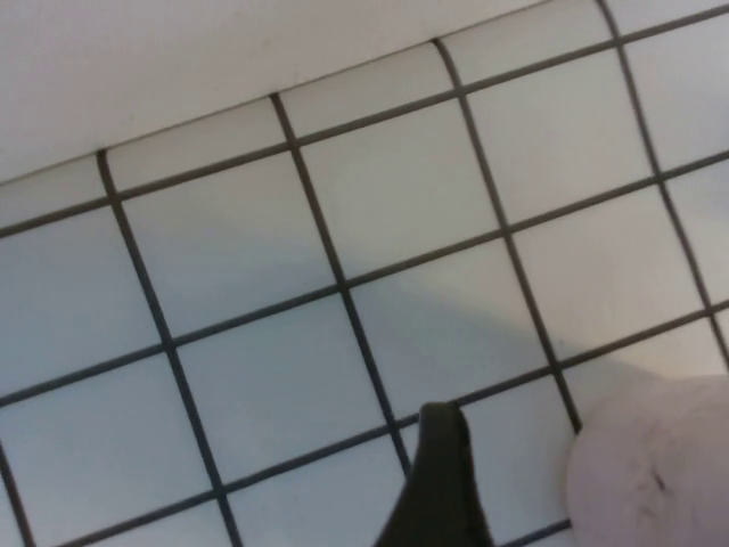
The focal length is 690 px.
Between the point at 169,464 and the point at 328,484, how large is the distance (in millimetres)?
47

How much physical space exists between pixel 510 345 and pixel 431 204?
0.050 metres

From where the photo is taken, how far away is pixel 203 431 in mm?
203

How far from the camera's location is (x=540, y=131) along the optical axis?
0.727 ft

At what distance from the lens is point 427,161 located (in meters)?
0.217

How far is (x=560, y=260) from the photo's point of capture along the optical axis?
21.8cm

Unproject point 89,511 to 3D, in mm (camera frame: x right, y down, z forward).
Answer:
(-79, 65, 198)

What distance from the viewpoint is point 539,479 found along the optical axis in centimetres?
20.5

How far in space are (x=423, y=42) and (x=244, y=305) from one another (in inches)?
3.82

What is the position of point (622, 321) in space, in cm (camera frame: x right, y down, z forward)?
(7.9, 1.3, 21.5)

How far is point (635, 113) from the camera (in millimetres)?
222

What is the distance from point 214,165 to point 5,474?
0.106 meters

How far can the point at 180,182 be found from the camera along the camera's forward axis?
208 mm

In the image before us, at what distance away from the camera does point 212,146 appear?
8.26 inches

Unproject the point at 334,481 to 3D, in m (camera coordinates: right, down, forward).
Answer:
(-0.010, 0.060, 0.206)

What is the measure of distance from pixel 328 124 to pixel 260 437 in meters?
0.096

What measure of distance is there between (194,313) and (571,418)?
119 millimetres

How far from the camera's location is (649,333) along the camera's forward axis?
21.5 centimetres
